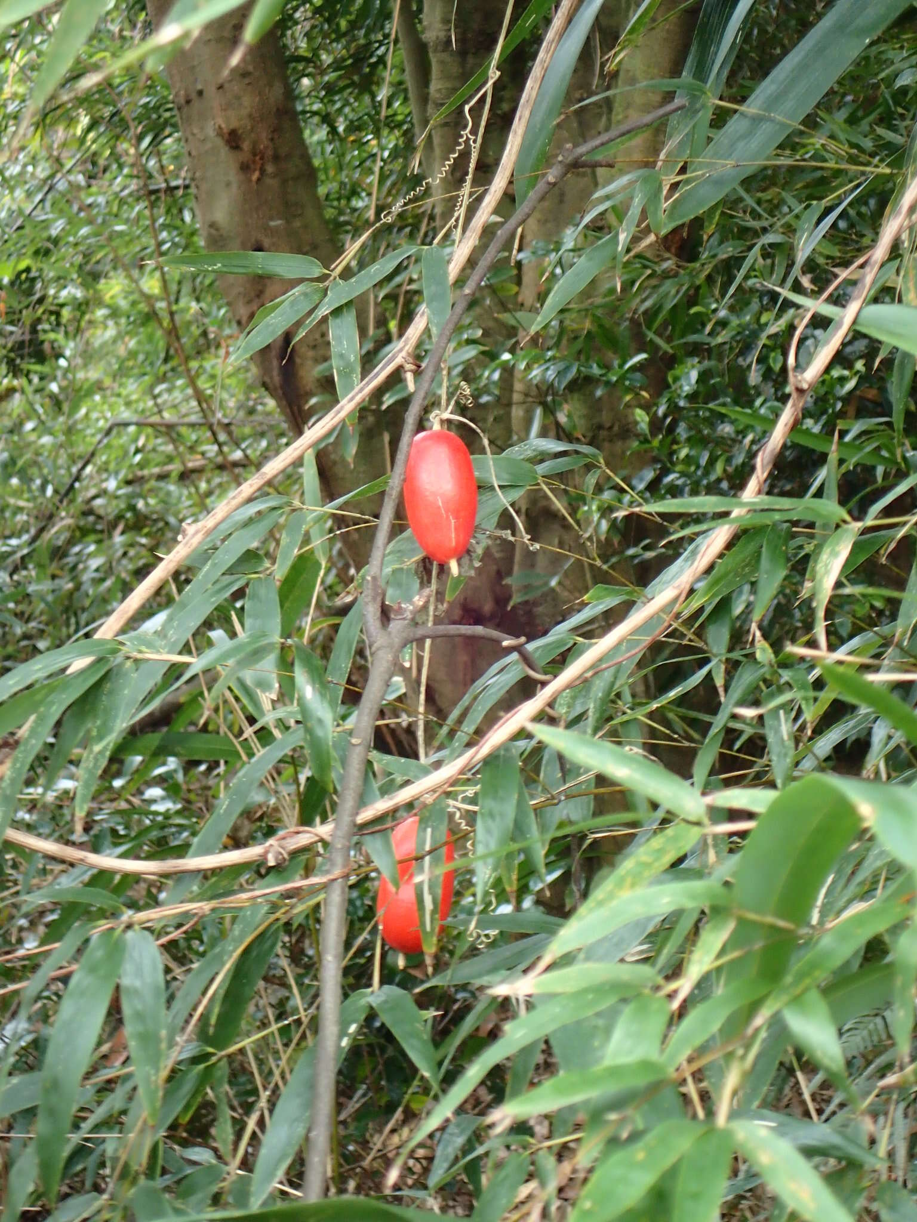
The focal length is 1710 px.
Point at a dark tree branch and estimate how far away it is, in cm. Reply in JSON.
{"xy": [389, 657], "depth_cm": 74.2}
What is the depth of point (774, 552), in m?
0.835
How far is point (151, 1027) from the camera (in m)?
0.755
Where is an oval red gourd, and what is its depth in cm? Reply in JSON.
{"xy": [440, 494], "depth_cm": 79.6}
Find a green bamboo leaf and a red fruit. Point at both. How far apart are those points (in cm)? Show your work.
Green bamboo leaf: at (72, 1050), depth: about 75.7 cm
Red fruit: at (405, 895), depth: about 85.6 cm
Gap across the image: about 15.4 cm
Depth gap = 85.6 - 75.7 = 9.9 cm
Straight-line distance = sqrt(gap across the image^2 + depth gap^2) = sqrt(15.4^2 + 9.9^2) = 18.3 cm
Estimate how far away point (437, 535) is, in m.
0.805
